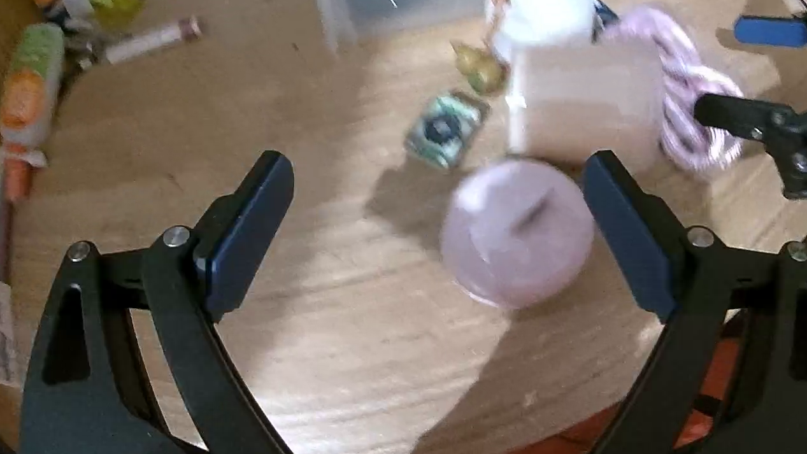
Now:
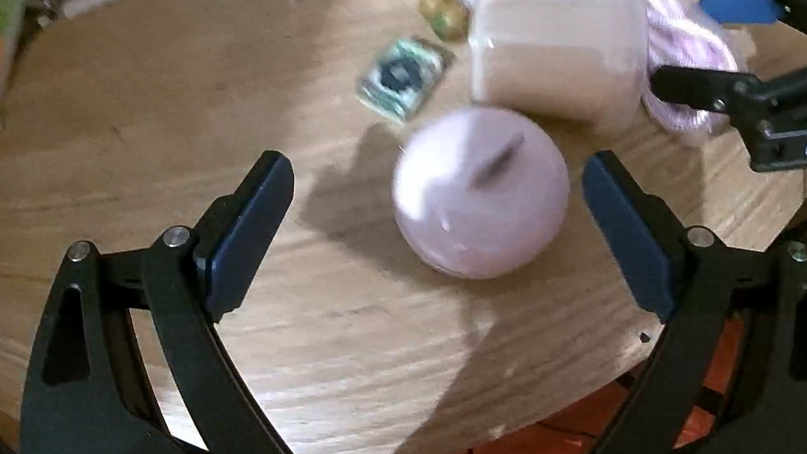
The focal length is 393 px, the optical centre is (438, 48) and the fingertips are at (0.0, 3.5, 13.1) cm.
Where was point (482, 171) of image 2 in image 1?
[517, 214]
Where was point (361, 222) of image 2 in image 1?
[411, 261]
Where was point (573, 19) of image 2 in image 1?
[597, 77]
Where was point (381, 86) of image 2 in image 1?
[426, 139]
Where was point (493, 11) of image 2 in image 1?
[527, 74]
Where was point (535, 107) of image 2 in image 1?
[564, 157]
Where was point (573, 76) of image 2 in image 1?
[597, 129]
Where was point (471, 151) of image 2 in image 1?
[507, 196]
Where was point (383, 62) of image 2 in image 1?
[426, 118]
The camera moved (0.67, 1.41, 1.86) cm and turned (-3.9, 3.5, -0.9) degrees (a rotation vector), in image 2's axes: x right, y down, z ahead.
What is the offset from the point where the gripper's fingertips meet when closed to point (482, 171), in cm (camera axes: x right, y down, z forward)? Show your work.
In image 1: (517, 214)
Lens distortion: too large to triangulate
Depth by eye ≈ 11.6 cm
Right of the camera ≈ 1.4 cm
Down from the camera ≈ 3.8 cm
From the fingertips = (right, down, depth) − fingertips = (1.4, 3.8, 11.6) − (0.0, 3.5, 13.1) = (1.4, 0.3, -1.5) cm
If I closed now, would that point be between the fingertips? yes
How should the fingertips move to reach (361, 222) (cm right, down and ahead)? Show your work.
In image 1: (411, 261)
Lens distortion: too large to triangulate
Depth by eye ≈ 14.1 cm
Right of the camera ≈ -3.0 cm
Down from the camera ≈ 6.8 cm
From the fingertips = (right, down, depth) − fingertips = (-3.0, 6.8, 14.1) − (0.0, 3.5, 13.1) = (-3.0, 3.3, 1.0) cm
If I closed now, would that point be between the fingertips? no
